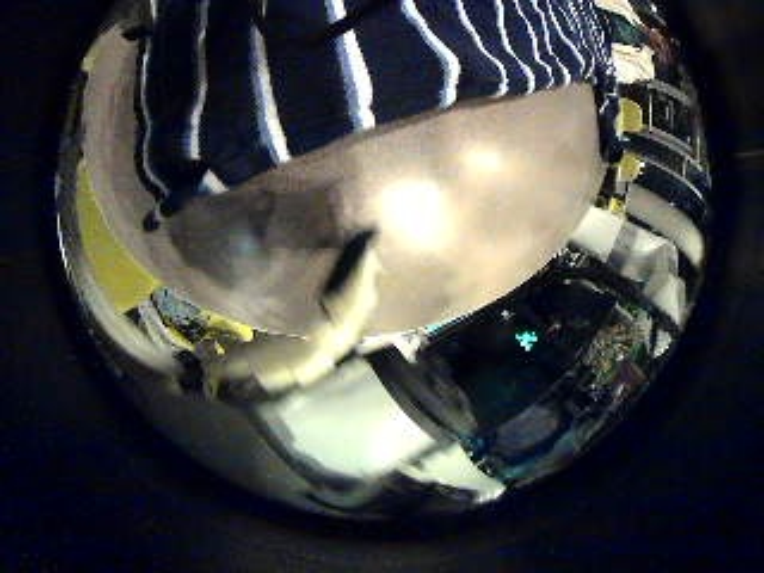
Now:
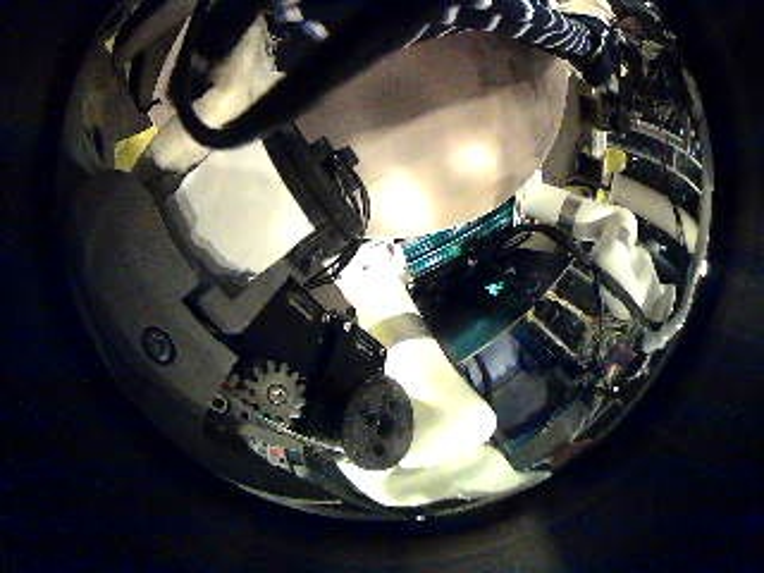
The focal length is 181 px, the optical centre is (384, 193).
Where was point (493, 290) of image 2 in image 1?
[526, 342]
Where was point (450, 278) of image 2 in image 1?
[476, 329]
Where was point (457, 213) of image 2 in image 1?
[518, 275]
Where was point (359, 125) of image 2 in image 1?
hidden
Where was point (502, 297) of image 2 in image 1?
[538, 355]
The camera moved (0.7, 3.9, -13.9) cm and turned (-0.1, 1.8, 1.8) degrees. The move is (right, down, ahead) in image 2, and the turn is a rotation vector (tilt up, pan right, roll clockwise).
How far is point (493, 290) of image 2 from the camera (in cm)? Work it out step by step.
Same point in image 1: (526, 342)
Lens distortion: too large to triangulate
Depth by eye: about 34.5 cm
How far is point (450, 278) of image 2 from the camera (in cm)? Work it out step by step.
Same point in image 1: (476, 329)
Lens distortion: too large to triangulate
Depth by eye: about 41.1 cm
